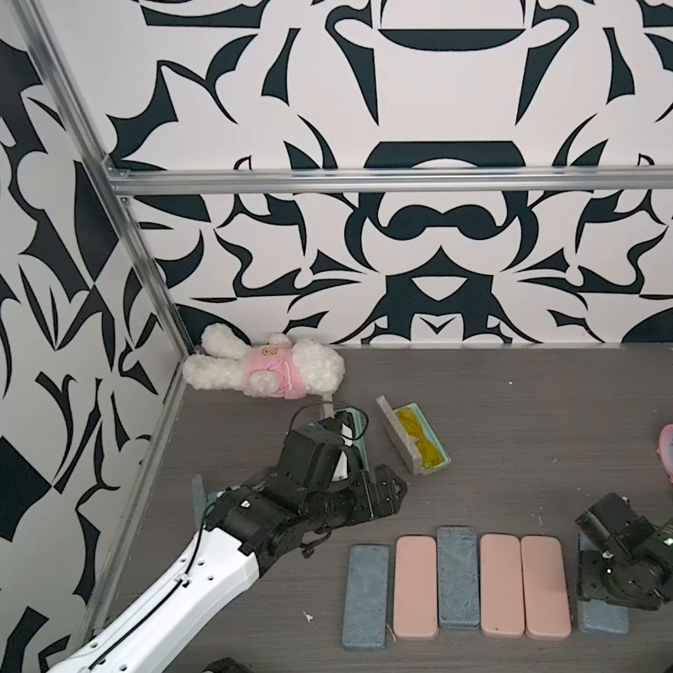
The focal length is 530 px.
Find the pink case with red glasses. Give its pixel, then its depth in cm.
(414, 557), 87.7 cm
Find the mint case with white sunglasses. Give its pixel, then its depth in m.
(457, 547), 0.888 m
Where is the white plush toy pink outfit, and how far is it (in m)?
(296, 368), 1.071 m
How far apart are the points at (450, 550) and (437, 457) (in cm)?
20.1
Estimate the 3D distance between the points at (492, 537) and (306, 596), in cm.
32.6
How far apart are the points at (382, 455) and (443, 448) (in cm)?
12.1
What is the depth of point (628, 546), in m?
0.62
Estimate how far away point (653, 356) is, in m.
1.26
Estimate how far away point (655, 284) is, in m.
1.15
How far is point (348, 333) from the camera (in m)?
1.25
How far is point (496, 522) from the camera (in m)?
0.94
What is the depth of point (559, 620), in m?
0.82
